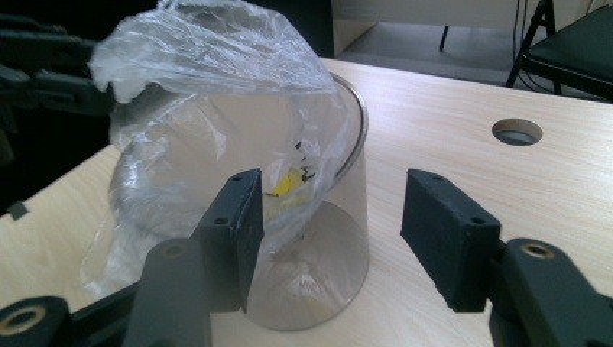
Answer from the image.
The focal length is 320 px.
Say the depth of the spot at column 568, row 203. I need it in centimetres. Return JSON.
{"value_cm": 28.6}
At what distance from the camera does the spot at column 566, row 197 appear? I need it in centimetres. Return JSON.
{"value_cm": 29.0}
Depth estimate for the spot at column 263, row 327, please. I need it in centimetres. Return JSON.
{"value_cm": 27.0}
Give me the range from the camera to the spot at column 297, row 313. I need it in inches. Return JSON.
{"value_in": 9.6}
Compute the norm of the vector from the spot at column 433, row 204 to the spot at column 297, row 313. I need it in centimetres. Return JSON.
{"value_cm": 19.3}
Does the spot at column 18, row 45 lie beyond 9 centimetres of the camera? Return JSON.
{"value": true}
